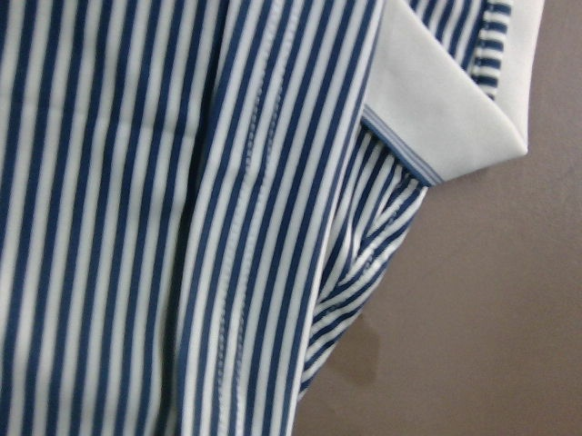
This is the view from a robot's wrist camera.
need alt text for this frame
A blue and white striped garment with a white collar lying on a plain brownish surface.

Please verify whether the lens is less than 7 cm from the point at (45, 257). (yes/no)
no

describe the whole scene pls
A garment with navy and white stripes fills the left and middle of the view, with a plain white collar folded near the top right. Lines of stitching run along a striped band down the middle. The rest of the right side is a bare brownish surface.

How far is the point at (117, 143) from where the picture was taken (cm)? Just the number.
12.5

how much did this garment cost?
Can't tell from the photo.

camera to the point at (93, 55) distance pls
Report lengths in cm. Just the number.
12.0

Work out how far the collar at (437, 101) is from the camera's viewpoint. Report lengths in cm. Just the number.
15.0

